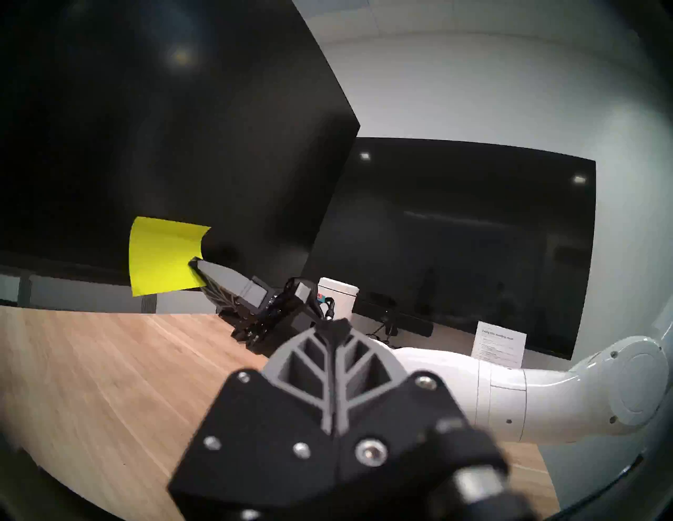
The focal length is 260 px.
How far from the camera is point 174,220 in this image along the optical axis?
0.24m

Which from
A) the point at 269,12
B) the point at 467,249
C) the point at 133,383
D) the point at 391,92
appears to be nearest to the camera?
the point at 269,12

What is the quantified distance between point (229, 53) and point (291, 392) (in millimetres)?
299

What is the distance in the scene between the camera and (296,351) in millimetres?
93

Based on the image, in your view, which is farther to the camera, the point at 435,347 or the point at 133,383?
the point at 435,347

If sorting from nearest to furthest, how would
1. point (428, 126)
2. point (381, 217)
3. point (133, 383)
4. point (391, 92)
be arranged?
1. point (133, 383)
2. point (381, 217)
3. point (428, 126)
4. point (391, 92)

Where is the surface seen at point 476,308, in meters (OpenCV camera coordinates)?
(0.646, 0.227, 1.124)

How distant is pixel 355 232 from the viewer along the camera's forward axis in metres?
1.44

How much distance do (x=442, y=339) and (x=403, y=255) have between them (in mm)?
457

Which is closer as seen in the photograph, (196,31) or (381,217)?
(196,31)

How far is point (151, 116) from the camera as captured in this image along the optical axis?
186mm

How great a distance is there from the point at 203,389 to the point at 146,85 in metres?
0.49

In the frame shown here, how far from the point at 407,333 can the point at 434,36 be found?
2.06 meters

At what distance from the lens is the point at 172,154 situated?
215 mm

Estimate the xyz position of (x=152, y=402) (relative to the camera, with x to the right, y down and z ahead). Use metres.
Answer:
(-0.288, 0.228, 0.350)

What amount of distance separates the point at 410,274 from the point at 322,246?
539 mm

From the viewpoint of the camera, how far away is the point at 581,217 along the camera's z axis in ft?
3.19

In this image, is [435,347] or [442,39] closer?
[435,347]

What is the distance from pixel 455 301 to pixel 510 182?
24.80 inches

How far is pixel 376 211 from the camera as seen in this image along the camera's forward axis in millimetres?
1398

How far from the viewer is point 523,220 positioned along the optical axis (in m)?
1.09

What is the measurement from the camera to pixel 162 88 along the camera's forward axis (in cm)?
18.3

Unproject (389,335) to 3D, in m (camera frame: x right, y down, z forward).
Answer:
(0.285, 0.396, 1.298)
